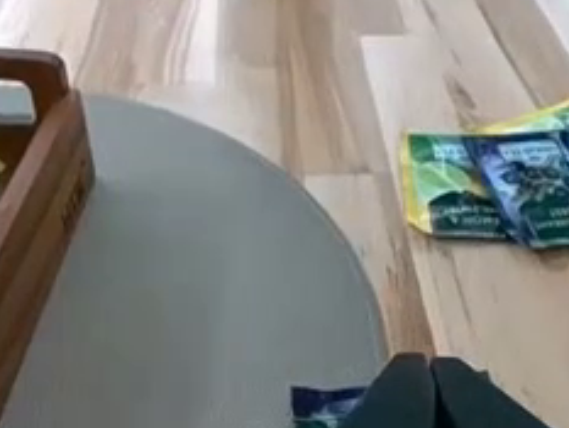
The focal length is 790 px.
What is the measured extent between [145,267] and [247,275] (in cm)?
4.3

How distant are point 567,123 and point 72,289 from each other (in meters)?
0.268

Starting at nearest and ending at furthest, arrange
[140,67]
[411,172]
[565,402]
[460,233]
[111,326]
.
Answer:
[565,402], [111,326], [460,233], [411,172], [140,67]

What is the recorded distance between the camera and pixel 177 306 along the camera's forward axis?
12.75 inches

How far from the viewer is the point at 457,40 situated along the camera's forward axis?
0.502 metres

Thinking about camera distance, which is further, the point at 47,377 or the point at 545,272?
the point at 545,272

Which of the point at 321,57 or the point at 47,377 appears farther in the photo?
the point at 321,57

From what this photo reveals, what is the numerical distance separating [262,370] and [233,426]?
0.089ft

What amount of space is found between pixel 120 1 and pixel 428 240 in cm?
29.1

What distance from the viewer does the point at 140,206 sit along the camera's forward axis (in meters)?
0.372

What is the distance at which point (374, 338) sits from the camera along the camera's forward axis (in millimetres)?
309

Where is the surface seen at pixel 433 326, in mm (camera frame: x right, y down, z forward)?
(61, 45, 314)

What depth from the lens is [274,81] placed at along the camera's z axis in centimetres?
46.0

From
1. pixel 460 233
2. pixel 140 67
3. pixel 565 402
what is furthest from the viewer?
pixel 140 67

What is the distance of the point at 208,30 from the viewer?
506mm

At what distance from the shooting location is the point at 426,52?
488 millimetres

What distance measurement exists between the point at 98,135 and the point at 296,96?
0.109 metres

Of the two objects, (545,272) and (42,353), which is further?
(545,272)

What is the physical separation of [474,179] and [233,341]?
14.8cm

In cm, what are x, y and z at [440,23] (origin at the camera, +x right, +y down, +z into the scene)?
(10.4, -12.5, 52.0)

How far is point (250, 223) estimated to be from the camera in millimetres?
363

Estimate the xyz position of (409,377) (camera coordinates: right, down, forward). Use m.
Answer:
(0.015, 0.020, 0.095)

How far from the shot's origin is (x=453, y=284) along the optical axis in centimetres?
33.2
